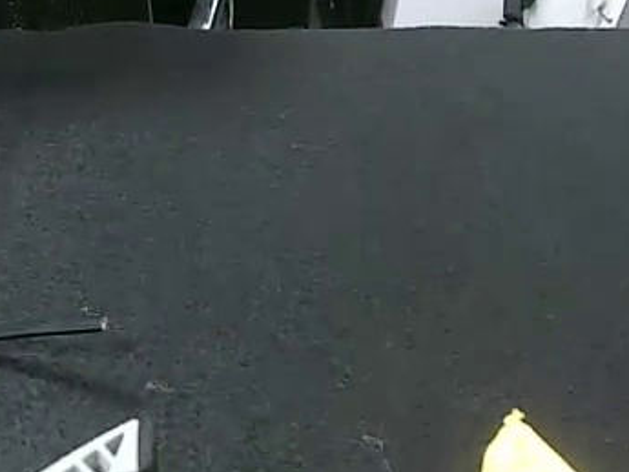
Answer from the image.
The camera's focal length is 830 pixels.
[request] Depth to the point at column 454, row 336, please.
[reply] 28cm
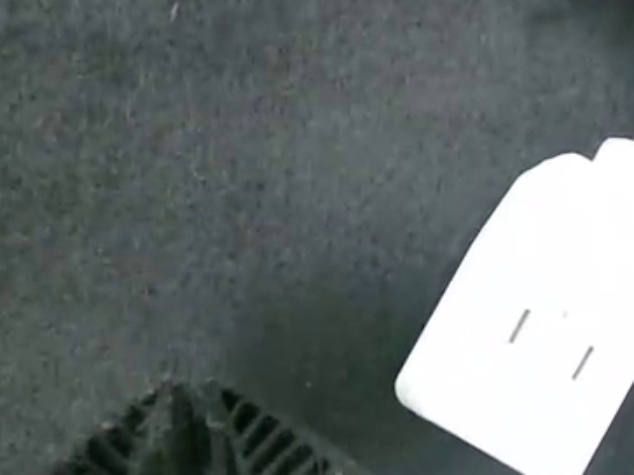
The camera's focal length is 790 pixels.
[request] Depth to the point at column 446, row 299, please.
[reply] 15cm
